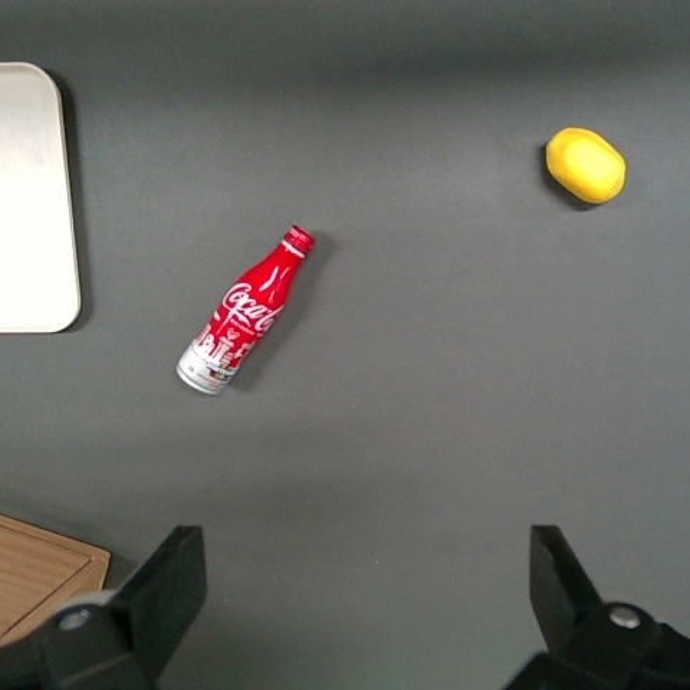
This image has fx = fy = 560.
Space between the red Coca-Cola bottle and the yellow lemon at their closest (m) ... 0.24 m
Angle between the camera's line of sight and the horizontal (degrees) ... 79°
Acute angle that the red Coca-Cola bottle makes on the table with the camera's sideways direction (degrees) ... 53°
